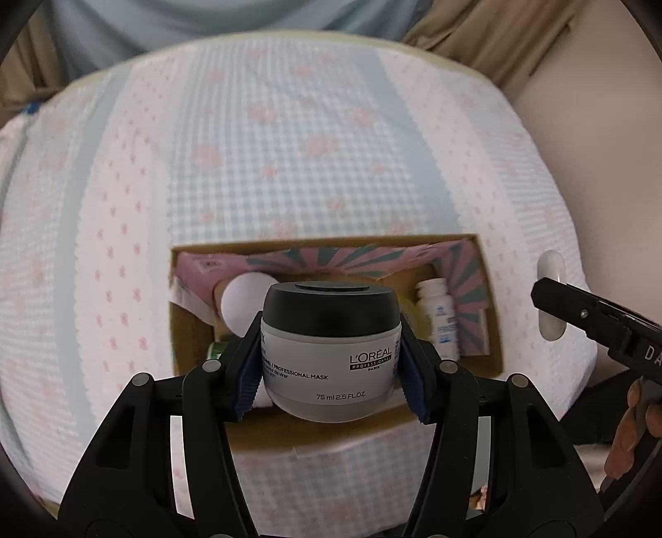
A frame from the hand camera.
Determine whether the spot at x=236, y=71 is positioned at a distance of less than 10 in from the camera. no
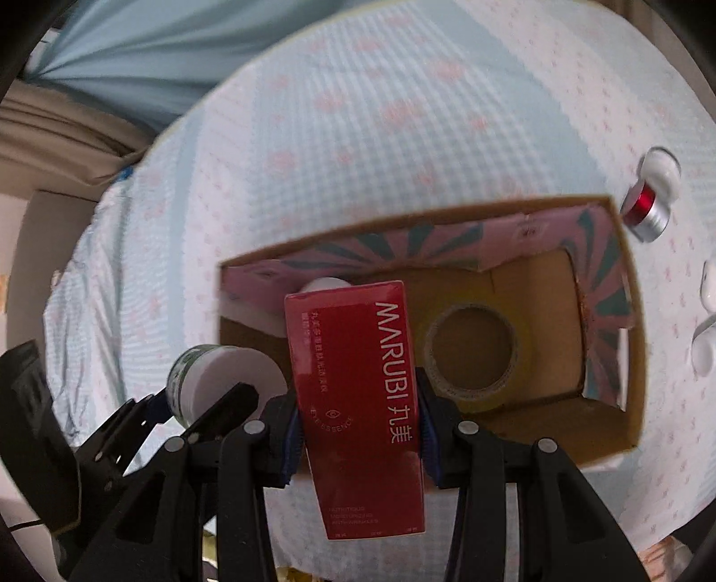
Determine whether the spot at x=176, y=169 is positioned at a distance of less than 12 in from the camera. no
